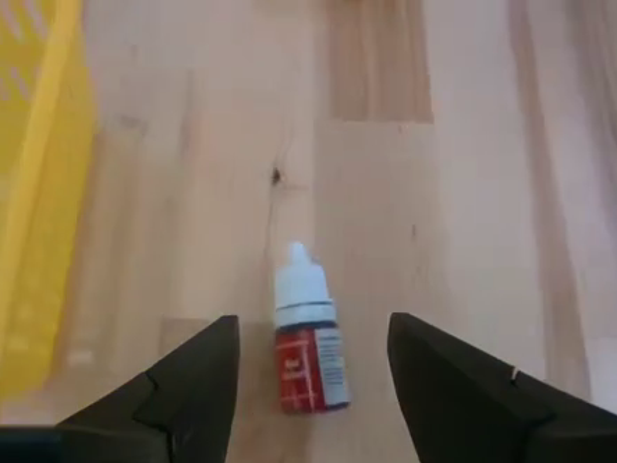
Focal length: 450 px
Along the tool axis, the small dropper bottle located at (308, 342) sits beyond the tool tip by 1 centimeter.
